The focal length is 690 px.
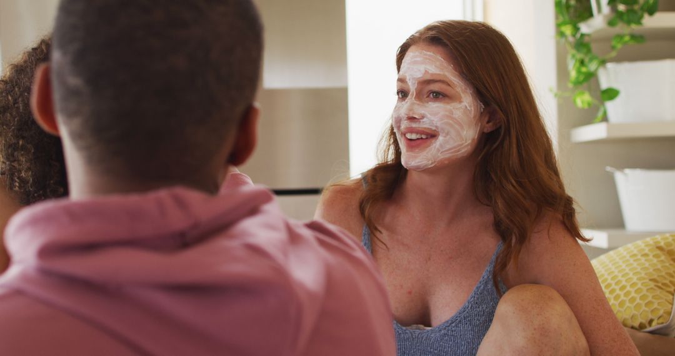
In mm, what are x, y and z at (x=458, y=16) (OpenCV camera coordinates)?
(476, -636, 2730)

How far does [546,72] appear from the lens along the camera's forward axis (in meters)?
2.14

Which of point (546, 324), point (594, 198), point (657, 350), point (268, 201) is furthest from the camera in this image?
point (594, 198)

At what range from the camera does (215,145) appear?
48 cm

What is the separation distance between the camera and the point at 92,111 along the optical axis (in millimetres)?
442

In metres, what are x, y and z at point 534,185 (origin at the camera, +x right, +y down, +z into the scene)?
(0.38, 0.01, 1.35)

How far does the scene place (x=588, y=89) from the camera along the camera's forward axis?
6.81 ft

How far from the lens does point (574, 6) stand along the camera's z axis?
6.66 ft

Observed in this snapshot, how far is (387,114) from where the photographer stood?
8.61 feet

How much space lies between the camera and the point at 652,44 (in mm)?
2090

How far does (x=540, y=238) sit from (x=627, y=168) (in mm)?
959

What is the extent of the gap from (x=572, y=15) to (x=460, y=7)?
2.42 feet

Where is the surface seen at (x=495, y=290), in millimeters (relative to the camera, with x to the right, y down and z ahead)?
(286, 205, 1260)

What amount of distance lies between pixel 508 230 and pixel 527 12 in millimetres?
1160

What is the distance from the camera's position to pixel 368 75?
2590 millimetres

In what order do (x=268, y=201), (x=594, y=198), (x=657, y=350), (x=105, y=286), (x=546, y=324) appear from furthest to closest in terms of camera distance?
(x=594, y=198), (x=657, y=350), (x=546, y=324), (x=268, y=201), (x=105, y=286)

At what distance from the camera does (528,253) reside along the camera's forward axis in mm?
1286

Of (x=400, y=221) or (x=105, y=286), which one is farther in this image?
(x=400, y=221)

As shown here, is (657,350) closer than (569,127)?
Yes

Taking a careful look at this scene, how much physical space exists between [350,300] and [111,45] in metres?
0.24

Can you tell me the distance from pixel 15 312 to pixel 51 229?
0.17 feet

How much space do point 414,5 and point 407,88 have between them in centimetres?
139

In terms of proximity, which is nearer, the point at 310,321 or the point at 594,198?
the point at 310,321
